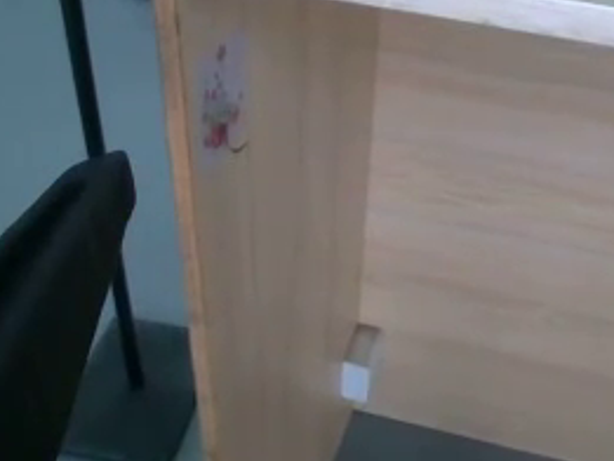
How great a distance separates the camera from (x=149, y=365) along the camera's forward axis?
1284mm

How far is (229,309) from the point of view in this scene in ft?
2.057

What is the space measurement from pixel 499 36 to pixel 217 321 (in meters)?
0.433

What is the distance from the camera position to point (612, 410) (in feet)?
3.570

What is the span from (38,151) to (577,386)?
4.147ft

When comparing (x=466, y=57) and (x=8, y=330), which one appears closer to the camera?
(x=8, y=330)

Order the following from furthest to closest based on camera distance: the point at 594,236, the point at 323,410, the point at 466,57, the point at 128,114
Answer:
1. the point at 128,114
2. the point at 323,410
3. the point at 594,236
4. the point at 466,57

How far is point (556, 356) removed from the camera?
1059 mm

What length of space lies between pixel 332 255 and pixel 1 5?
1.697 meters

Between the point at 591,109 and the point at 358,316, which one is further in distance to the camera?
the point at 358,316

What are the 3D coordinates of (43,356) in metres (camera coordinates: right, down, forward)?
(-0.033, 0.016, 0.099)

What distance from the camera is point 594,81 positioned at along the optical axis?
31.24 inches

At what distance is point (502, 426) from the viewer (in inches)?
46.63

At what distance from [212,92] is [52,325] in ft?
1.300

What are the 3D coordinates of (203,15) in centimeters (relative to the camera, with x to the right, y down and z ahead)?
(-5.9, -12.3, 44.0)

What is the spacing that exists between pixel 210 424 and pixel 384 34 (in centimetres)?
44.9

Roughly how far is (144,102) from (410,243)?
1136 millimetres

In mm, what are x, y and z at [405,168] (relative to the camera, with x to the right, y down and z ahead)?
(122, -77, 938)

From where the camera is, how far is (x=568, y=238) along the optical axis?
93.1 cm

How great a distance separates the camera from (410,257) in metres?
1.025

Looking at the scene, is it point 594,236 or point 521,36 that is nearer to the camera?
point 521,36

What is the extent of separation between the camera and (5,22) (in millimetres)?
2119

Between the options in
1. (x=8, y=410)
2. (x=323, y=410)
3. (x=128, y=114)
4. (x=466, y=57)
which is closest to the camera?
(x=8, y=410)
